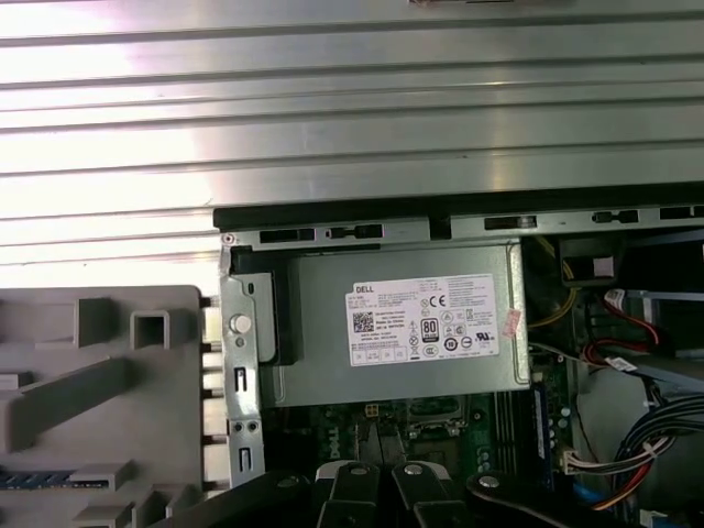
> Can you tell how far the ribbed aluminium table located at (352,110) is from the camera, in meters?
0.388
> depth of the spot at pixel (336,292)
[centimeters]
22.4
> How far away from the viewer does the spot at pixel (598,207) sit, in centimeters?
21.9
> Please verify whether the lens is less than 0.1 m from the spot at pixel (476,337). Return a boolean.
False
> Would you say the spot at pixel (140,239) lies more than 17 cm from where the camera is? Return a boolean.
True
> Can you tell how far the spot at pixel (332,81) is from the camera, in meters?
0.388
